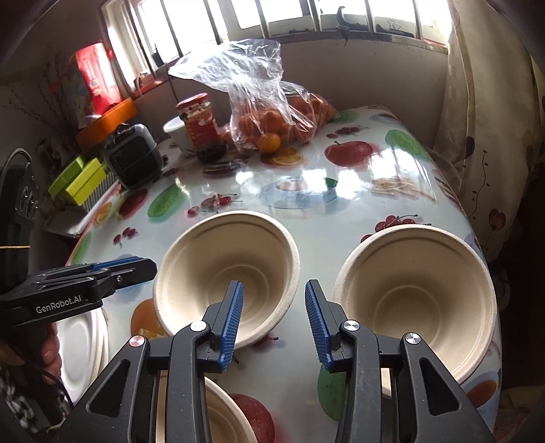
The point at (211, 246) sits 21 cm from the camera.
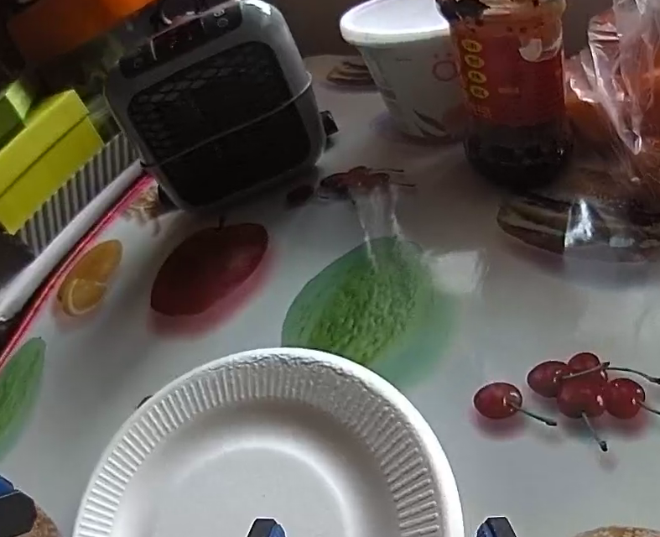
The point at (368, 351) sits 23 cm from the camera.
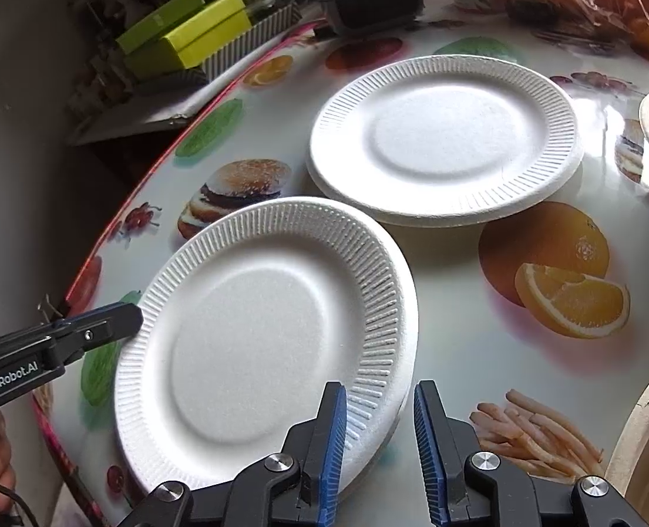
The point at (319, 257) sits 18 cm from the camera.
